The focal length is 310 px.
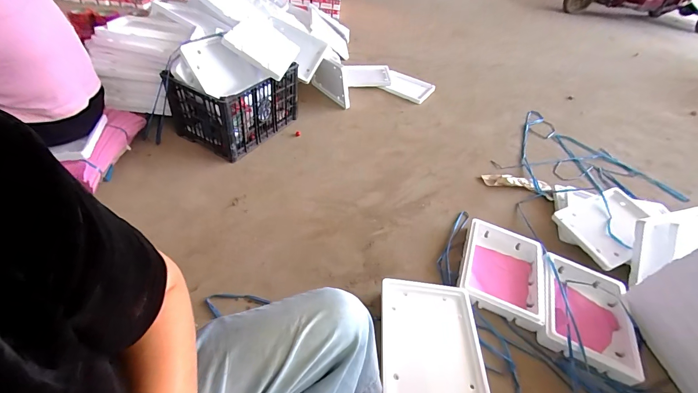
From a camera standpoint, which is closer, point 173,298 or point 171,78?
point 173,298

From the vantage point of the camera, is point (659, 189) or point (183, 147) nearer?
point (183, 147)

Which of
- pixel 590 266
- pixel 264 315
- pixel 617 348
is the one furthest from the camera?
pixel 590 266

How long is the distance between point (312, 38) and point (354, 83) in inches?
17.04

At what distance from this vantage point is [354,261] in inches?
41.92

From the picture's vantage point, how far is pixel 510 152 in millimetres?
1637

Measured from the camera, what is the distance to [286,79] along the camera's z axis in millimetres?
1448

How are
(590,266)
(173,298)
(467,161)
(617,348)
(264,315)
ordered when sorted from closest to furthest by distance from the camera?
(173,298) < (264,315) < (617,348) < (590,266) < (467,161)

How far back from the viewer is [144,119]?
131.7 cm

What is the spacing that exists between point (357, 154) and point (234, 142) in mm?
561

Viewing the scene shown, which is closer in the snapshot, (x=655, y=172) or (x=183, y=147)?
(x=183, y=147)

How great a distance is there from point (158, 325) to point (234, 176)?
1.033 meters

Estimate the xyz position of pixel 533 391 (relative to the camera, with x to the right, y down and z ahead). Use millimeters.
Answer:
(495, 523, 840)

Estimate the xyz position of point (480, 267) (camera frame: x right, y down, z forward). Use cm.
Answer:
(46.0, 25.0, 109.6)

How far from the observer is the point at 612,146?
5.778 ft

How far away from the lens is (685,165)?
169.5cm

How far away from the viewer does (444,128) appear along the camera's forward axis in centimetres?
177.5

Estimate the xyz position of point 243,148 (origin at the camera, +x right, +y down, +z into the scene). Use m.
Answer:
(-0.460, -0.211, 1.359)

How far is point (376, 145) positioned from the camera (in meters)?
1.573

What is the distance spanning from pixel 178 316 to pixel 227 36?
4.074ft

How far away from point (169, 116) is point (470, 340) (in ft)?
4.763

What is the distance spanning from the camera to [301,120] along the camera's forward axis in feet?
5.252

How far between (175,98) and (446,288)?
126.3 centimetres
